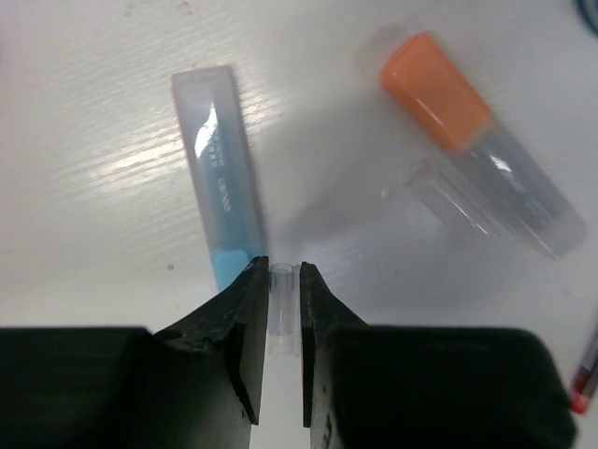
> how far away is the surface at (507, 260) from the surface at (321, 153)
Use cm. Return JSON.
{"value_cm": 10.5}
> Find how much deeper the surface at (9, 292) is than the surface at (321, 153) in this image. Use cm. Return JSON.
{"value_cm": 2.5}
> what depth is the surface at (455, 58) at
Use cm. Return JSON.
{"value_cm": 14.7}
> What depth does the camera see the surface at (300, 204) at in cm? Return JSON.
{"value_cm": 16.8}
> I want to know how far the surface at (89, 123) is from the camera. Use cm. Return JSON.
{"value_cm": 15.6}
